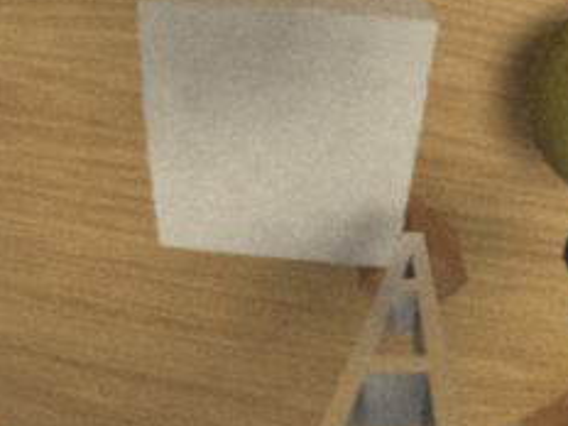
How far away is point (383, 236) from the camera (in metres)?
0.136

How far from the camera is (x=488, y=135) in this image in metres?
0.164

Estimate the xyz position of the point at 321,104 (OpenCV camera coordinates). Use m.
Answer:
(0.008, -0.025, 0.118)

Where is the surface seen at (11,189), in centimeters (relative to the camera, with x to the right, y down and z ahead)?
(-11.7, -1.0, 20.5)

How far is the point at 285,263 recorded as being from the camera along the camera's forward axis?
0.206 metres

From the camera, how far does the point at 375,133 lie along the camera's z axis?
0.394 feet

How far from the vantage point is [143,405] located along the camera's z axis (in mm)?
278

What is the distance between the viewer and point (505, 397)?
9.41 inches

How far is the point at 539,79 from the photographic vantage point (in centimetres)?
12.0

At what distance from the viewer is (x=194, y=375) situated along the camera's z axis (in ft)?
0.836
